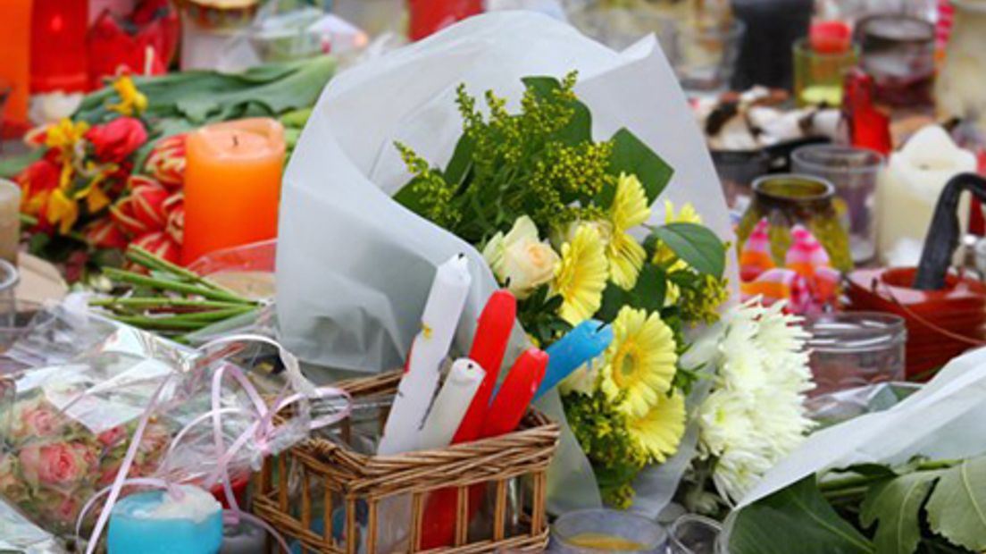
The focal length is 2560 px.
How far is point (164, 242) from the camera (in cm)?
219.0
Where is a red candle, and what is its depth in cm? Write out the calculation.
Pixel: (490, 427)
Endpoints: (427, 549), (539, 350)
Size in pixels = sqrt((539 - 427)^2 + (549 - 350)^2) = 228 px
True size: about 14.1 cm
Depth = focal length * true size / size in pixels = 2560 * 14.1 / 228 = 158.3 cm
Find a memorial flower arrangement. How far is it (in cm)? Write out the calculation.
Pixel: (584, 259)
Endpoints: (492, 94), (679, 440)
Size in pixels = sqrt((679 - 492)^2 + (440 - 94)^2) = 393 px
True size: about 25.8 cm
Depth = focal length * true size / size in pixels = 2560 * 25.8 / 393 = 168.1 cm
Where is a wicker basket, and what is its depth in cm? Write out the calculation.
Pixel: (407, 482)
Endpoints: (256, 491), (547, 479)
Size in pixels = sqrt((547 - 256)^2 + (491 - 479)^2) = 291 px
True size: about 17.9 cm
Depth = focal length * true size / size in pixels = 2560 * 17.9 / 291 = 157.5 cm
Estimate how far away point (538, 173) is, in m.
1.662
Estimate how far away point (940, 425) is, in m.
1.685
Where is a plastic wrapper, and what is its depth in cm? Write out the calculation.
Pixel: (398, 248)
Endpoints: (280, 315), (655, 39)
Size in pixels = sqrt((655 - 280)^2 + (315 - 39)^2) = 466 px
True size: about 31.0 cm
Depth = focal length * true size / size in pixels = 2560 * 31.0 / 466 = 170.3 cm
